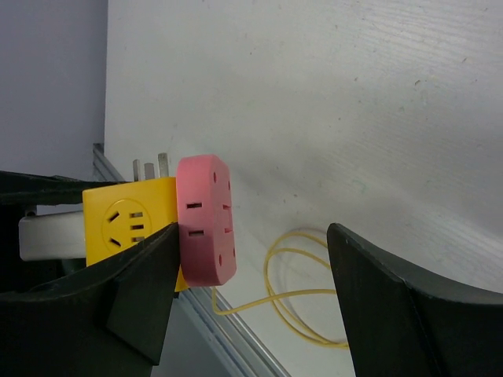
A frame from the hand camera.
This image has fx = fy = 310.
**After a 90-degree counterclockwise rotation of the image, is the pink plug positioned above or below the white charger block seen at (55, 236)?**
above

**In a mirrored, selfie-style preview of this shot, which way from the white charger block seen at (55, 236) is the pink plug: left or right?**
left

